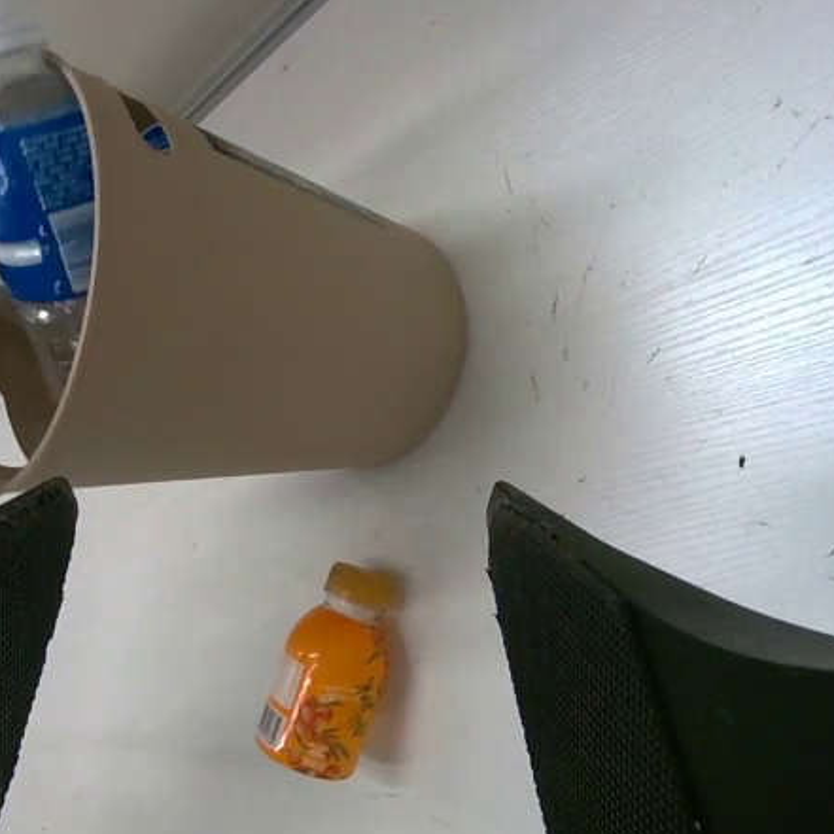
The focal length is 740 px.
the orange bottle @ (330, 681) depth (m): 0.423
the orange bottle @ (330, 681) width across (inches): 2.4
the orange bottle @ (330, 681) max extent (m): 0.121
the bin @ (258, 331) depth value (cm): 30.9
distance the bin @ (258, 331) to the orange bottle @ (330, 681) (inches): 8.7
